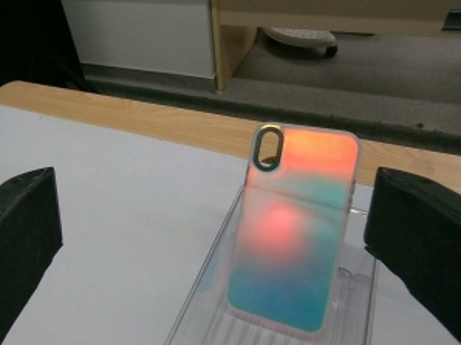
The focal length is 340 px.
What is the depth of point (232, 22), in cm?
138.0
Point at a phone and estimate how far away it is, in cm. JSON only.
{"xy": [299, 184], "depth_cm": 23.5}
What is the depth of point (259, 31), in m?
1.976
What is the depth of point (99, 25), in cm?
164.6
